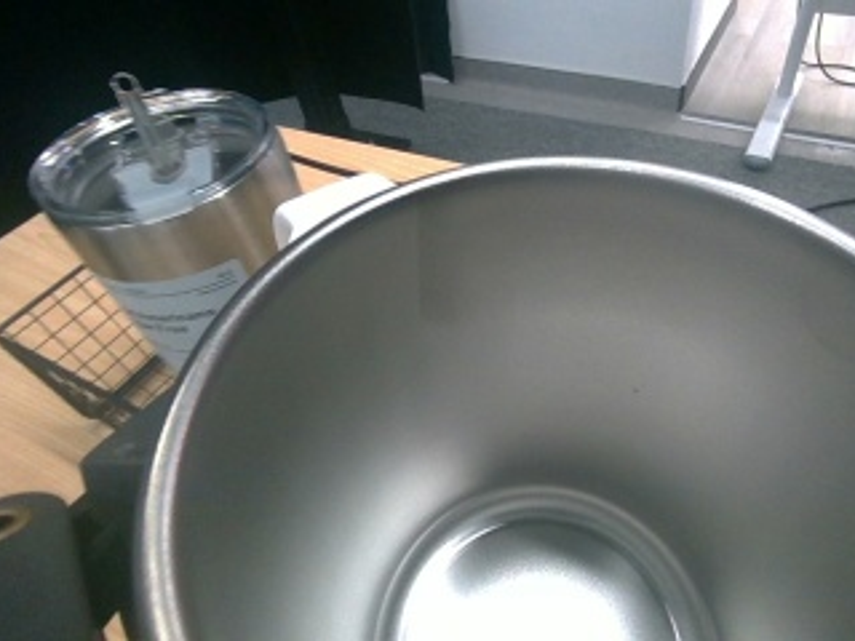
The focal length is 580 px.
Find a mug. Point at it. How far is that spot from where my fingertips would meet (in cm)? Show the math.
Where the fingertips would meet: at (558, 353), depth: about 11.2 cm
Mug: at (158, 201), depth: about 19.5 cm
Forward = object depth - fingertip depth = 19.5 - 11.2 = 8.3 cm
Right of the fingertips: about -12.8 cm
Down from the fingertips: about -4.7 cm
Total distance = sqrt(forward^2 + right^2 + down^2) = sqrt(8.3^2 + (-12.8)^2 + (-4.7)^2) = 16.0 cm
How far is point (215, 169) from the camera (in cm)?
20.5
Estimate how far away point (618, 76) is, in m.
1.742
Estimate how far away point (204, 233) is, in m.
0.205
